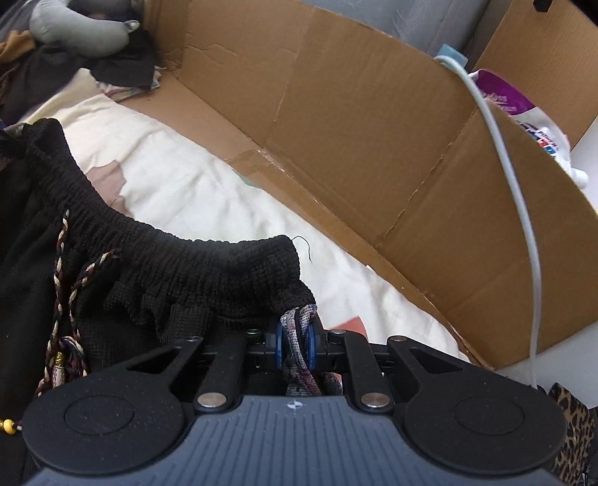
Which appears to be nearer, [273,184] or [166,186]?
[166,186]

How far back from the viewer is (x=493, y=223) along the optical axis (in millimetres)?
198

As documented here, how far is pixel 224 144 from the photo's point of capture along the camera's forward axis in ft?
1.197

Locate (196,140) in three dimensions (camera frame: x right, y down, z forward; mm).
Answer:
(-140, -156, 352)

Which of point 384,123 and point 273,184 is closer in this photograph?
point 384,123

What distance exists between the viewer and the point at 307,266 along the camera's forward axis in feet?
0.858

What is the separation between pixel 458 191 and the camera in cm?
21.3

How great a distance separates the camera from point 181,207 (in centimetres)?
25.8

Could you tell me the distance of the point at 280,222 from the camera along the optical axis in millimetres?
283

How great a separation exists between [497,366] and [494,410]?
305mm

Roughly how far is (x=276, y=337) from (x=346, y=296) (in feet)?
0.524

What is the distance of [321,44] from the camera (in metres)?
0.238

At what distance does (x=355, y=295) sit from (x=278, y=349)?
0.170 metres

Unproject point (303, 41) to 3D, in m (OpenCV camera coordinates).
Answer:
(0.009, -0.238, 0.250)

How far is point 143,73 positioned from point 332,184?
43.4 cm

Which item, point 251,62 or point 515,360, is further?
point 251,62

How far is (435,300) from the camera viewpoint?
28.8 cm

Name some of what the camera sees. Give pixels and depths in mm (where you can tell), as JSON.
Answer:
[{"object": "gathered elastic waistband", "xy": [179, 257], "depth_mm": 134}, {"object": "braided drawstring", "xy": [58, 279]}, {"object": "yellow bead", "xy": [7, 425]}, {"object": "white cable", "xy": [515, 194]}]
